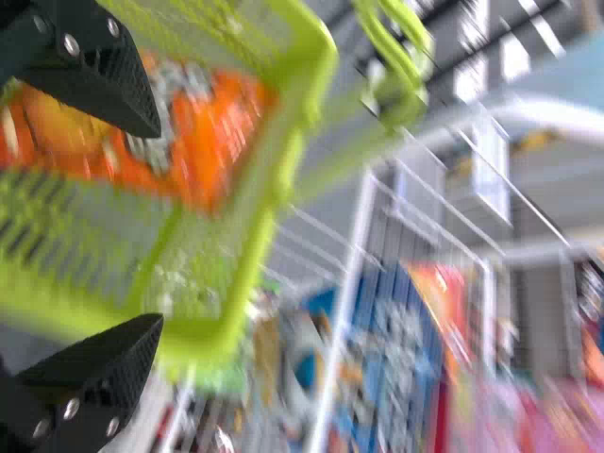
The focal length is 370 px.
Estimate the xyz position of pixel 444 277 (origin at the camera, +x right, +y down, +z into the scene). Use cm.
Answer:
(17.8, 6.9, 47.7)

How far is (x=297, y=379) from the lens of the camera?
0.477 metres

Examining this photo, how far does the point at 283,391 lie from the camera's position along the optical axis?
1.589ft

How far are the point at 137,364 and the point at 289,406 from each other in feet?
1.234

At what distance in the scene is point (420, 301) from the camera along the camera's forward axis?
457 millimetres

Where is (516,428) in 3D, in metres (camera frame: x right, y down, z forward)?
(0.181, 0.176, 0.316)

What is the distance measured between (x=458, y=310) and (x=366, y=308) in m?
0.115

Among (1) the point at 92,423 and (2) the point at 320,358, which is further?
(2) the point at 320,358

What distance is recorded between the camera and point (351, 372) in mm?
450

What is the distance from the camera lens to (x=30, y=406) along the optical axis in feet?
0.305

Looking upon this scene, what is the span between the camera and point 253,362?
546 millimetres

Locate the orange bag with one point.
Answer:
[223, 132]

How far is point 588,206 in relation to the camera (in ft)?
4.774

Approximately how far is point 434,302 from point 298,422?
0.225 meters

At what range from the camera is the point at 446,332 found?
45.0 centimetres

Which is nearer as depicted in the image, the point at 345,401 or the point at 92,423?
the point at 92,423

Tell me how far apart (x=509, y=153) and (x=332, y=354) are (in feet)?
6.509
